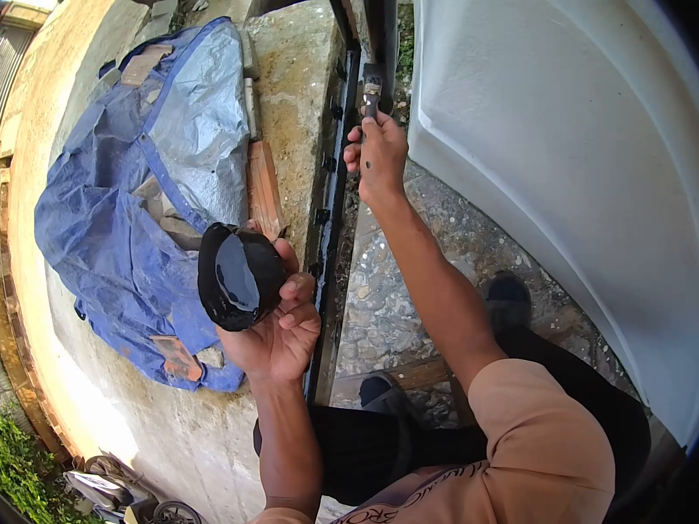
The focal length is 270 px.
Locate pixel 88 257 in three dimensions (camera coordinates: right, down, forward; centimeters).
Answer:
(-81.9, -0.3, 54.8)

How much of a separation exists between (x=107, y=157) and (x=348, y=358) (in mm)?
923

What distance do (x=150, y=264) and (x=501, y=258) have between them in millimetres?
848

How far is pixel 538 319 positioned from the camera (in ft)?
1.63

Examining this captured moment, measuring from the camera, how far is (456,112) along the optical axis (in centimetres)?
23.7

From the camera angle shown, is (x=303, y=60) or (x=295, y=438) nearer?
(x=295, y=438)

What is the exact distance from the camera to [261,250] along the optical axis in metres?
0.20

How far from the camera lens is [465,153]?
1.102 feet

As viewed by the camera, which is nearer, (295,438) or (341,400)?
(295,438)

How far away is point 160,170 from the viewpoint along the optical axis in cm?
56.0

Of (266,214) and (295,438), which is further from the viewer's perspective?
(266,214)

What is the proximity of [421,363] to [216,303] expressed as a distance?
0.52 meters

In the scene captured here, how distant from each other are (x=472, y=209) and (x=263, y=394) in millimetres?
519

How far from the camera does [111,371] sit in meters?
1.10

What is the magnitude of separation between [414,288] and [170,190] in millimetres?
602

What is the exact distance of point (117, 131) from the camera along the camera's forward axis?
0.54 m

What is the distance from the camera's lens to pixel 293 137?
62.8 centimetres

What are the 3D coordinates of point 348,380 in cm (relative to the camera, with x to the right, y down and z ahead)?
(0.3, 31.6, 66.8)

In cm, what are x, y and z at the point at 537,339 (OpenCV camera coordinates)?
(32.3, 13.3, 36.4)

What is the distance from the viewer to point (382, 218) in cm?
31.7

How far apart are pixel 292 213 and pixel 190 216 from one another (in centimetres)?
25.5
